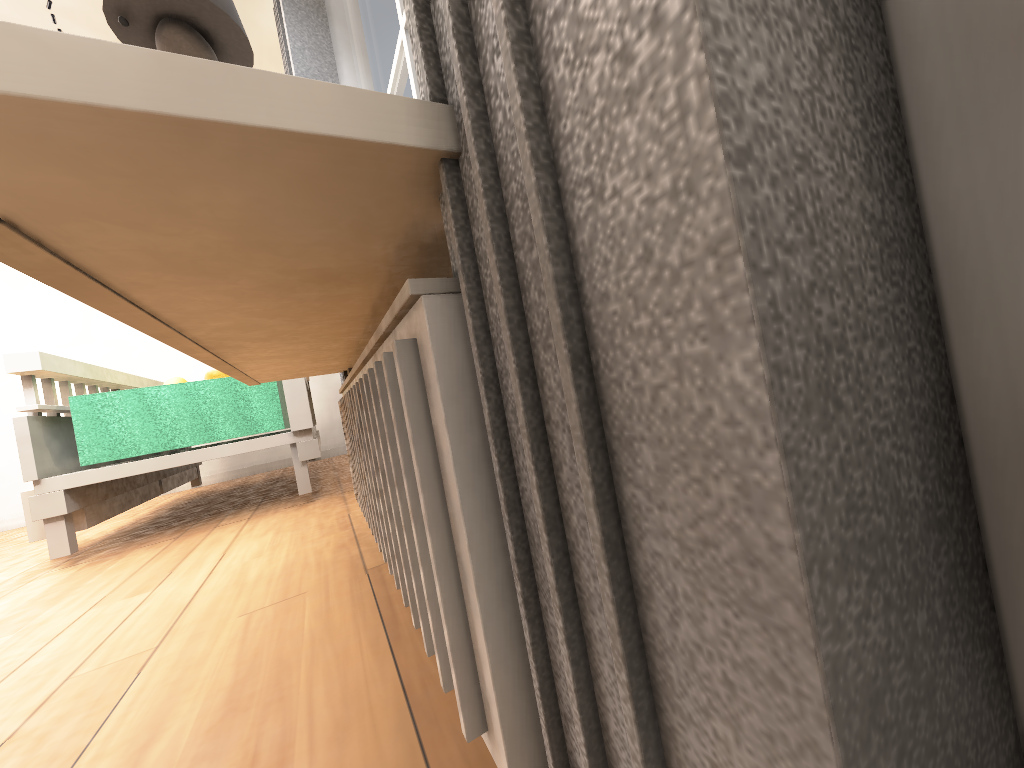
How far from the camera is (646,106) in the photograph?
15.3cm

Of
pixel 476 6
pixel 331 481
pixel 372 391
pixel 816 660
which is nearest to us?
pixel 816 660

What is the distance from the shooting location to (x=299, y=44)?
1576mm

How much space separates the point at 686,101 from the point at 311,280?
20.32 inches

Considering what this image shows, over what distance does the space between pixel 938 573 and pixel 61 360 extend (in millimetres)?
2682

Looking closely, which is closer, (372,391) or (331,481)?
(372,391)

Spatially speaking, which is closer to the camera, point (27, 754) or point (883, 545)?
point (883, 545)

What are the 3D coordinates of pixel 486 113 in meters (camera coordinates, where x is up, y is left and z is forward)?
(0.187, 0.018, 0.262)

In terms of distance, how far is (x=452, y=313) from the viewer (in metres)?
0.345

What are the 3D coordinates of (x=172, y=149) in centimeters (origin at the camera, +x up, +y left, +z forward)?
(15.4, 22.3, 24.9)

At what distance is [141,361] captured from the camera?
3.471 metres

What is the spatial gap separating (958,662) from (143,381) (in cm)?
347.6

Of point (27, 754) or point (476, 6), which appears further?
point (27, 754)

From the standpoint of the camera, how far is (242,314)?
616mm

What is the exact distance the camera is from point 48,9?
1914mm

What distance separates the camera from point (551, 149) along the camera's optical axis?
20.8 cm

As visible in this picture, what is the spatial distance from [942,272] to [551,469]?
0.243 m

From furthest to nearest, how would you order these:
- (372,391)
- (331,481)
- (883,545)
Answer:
1. (331,481)
2. (372,391)
3. (883,545)

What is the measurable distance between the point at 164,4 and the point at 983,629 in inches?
32.27

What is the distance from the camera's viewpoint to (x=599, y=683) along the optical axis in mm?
253

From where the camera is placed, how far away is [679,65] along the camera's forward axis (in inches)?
5.45

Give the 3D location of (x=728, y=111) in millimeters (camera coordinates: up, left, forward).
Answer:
(95, -75, 132)

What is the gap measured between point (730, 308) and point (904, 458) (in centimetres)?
12.1
